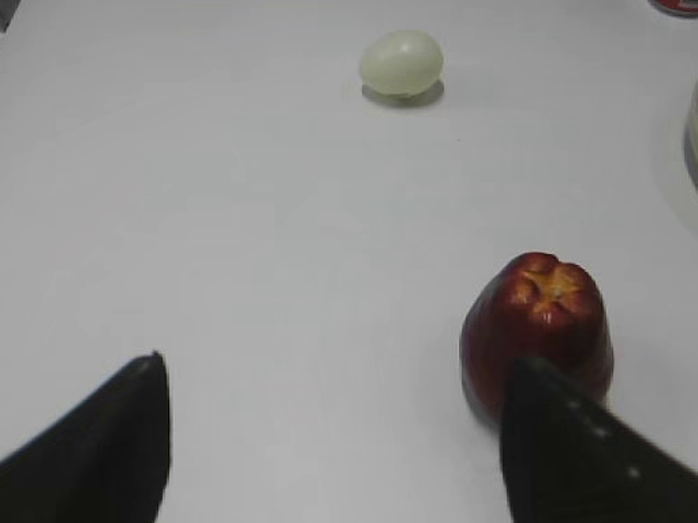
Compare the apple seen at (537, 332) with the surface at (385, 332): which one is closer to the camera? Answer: Going with the apple seen at (537, 332).
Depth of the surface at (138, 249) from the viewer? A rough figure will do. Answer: 423 mm.
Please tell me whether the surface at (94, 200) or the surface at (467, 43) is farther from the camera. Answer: I think the surface at (467, 43).
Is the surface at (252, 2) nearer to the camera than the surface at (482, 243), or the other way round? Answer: The surface at (482, 243) is nearer the lens.
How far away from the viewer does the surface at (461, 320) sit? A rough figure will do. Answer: That's 380 mm.
